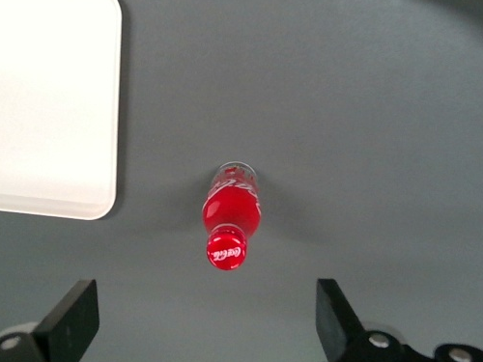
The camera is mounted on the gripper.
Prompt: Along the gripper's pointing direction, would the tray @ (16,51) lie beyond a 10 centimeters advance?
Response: yes

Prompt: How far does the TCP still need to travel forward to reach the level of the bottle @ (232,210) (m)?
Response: about 0.146 meters

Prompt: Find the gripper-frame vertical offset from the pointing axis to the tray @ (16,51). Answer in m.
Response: up by 0.139 meters

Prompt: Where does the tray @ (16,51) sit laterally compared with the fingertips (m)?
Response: left by 0.229 meters

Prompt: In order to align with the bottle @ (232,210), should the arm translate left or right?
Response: right

